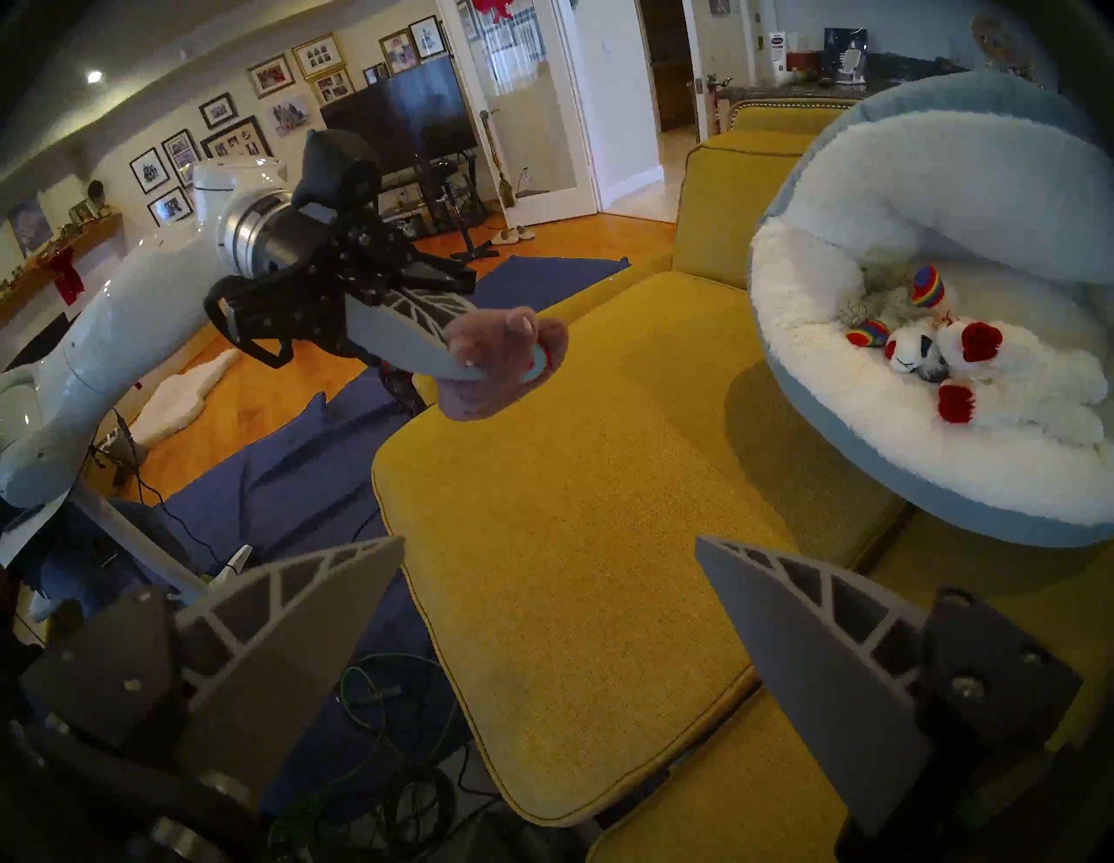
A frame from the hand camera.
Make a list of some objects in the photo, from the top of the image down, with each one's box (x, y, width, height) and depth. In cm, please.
glass door: [438, 0, 159, 226]; 281.3 cm
framed picture: [456, 0, 25, 42]; 268.2 cm
framed picture: [409, 16, 38, 44]; 343.8 cm
framed picture: [380, 30, 40, 45]; 358.9 cm
framed picture: [293, 33, 53, 47]; 344.9 cm
framed picture: [247, 53, 48, 45]; 327.6 cm
flat screen television: [322, 56, 155, 118]; 350.2 cm
framed picture: [310, 68, 44, 38]; 366.4 cm
framed picture: [199, 92, 39, 38]; 317.8 cm
framed picture: [265, 93, 48, 44]; 358.5 cm
yellow sofa: [372, 105, 742, 758]; 40.5 cm
framed picture: [201, 115, 72, 43]; 344.5 cm
framed picture: [162, 129, 39, 56]; 312.7 cm
framed picture: [148, 186, 46, 41]; 333.3 cm

